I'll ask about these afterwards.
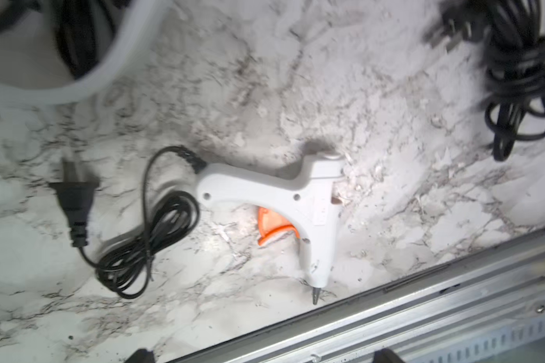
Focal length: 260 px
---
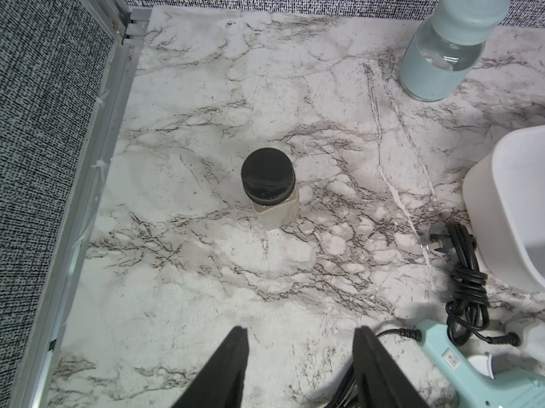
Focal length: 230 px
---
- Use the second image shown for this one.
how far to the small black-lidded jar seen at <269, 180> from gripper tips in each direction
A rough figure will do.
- left: 0.02 m / up: 0.03 m / forward: 0.10 m
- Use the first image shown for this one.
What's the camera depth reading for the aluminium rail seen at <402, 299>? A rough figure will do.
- around 0.25 m
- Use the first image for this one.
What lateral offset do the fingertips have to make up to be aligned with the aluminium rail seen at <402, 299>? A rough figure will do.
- right: 0.14 m
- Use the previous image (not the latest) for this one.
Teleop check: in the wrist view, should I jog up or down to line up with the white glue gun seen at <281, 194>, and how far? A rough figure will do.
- up: 0.02 m
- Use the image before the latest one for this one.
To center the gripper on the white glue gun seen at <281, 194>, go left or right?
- right
